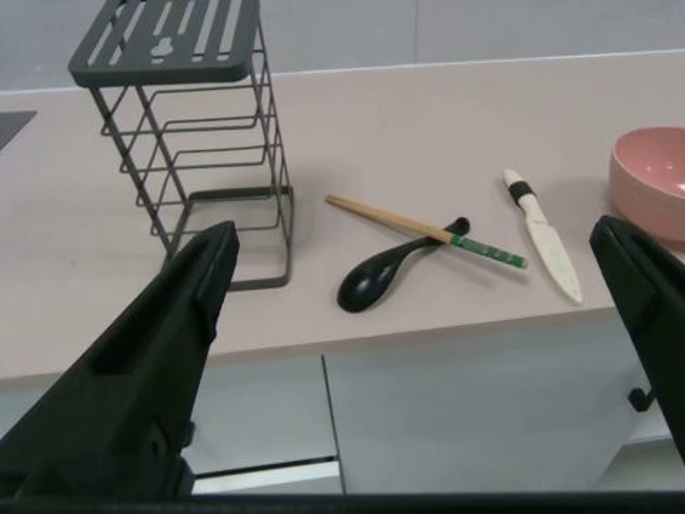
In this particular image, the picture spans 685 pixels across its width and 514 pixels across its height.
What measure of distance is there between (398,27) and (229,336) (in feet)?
2.071

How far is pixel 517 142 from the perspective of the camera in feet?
1.993

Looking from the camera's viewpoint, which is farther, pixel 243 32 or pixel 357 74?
pixel 357 74

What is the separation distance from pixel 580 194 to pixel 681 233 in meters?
0.122

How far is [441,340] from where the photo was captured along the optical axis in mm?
386

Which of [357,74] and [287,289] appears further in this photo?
[357,74]

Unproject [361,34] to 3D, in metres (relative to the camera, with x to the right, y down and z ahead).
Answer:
(0.033, -0.376, 0.796)

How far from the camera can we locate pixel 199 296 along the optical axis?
4.09 inches

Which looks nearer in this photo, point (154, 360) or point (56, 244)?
point (154, 360)

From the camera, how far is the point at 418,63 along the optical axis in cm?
83.5

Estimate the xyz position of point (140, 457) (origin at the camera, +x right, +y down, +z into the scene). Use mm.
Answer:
(-32, 32, 77)

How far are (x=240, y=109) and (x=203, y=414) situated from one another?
467 mm

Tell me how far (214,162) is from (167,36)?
0.274 meters

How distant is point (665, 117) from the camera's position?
0.646 meters

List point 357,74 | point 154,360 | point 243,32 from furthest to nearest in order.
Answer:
point 357,74
point 243,32
point 154,360

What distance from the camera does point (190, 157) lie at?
2.043 feet

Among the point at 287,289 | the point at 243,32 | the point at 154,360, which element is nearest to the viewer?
the point at 154,360

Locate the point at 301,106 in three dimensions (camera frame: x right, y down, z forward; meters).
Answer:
(-0.062, -0.231, 0.729)

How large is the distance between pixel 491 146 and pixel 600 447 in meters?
0.437

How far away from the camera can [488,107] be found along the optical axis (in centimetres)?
69.3

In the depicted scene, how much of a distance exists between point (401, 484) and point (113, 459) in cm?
62.7

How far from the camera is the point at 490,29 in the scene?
799 mm

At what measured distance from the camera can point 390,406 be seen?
47.2 centimetres
